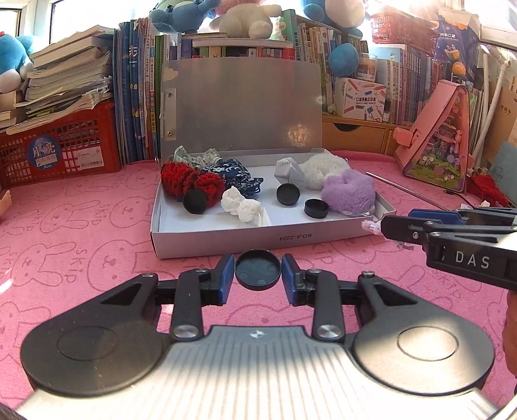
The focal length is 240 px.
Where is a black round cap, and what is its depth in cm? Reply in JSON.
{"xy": [288, 193], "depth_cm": 34.0}
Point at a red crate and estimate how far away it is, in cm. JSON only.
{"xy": [70, 146], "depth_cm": 36.8}
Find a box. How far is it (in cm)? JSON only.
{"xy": [358, 99], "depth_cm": 48.9}
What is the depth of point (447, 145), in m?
0.411
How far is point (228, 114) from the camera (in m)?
0.434
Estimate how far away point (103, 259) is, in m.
0.225
